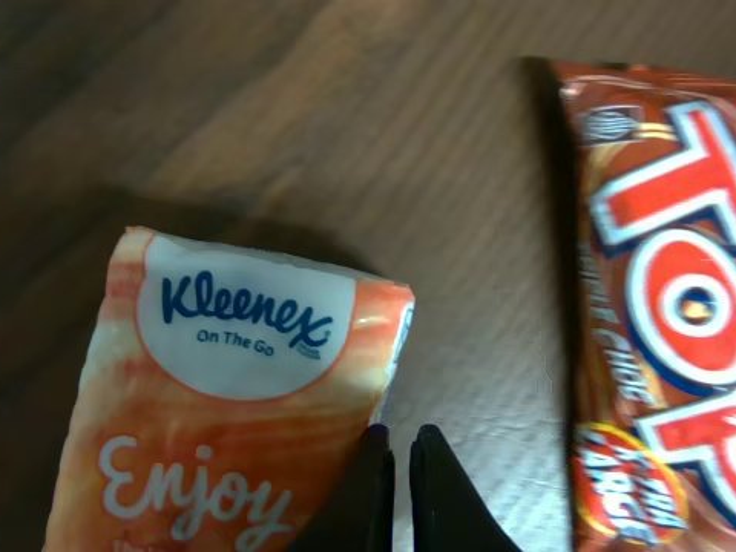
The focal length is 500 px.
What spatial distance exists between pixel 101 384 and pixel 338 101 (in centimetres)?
7.7

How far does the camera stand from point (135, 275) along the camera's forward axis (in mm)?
83

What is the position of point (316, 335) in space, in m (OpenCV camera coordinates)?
(-0.008, 0.010, 0.083)

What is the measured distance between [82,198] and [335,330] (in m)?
0.069

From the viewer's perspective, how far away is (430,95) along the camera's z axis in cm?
11.9

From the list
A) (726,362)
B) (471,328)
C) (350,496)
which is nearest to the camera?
(350,496)

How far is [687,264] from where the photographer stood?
9.6 cm

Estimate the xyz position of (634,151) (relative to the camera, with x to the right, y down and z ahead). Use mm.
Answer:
(55, -26, 99)

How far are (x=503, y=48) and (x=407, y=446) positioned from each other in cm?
9.9

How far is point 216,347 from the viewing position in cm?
8.2

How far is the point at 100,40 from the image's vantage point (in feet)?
0.376

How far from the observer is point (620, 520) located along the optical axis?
110mm

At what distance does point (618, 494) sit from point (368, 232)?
82 millimetres

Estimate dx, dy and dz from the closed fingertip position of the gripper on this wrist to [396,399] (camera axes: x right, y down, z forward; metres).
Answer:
(0.002, -0.005, 0.020)

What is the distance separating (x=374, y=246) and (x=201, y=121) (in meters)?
0.048

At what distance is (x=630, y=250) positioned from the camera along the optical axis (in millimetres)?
99

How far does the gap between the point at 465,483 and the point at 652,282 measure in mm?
60

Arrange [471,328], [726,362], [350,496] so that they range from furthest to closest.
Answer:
[471,328], [726,362], [350,496]

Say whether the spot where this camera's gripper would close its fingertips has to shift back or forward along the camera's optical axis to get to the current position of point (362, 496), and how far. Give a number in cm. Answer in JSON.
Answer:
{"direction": "back", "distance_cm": 2.8}

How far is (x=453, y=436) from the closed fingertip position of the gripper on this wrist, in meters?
0.026

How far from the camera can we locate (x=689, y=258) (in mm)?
96

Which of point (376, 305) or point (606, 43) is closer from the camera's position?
point (376, 305)

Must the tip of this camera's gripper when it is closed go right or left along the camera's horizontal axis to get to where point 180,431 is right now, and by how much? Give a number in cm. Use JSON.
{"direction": "left", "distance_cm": 3.4}

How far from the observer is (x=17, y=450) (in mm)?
109

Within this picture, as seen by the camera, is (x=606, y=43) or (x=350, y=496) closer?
(x=350, y=496)

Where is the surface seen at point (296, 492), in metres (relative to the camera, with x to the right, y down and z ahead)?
(-0.011, 0.035, 0.081)

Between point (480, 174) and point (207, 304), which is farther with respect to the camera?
point (480, 174)
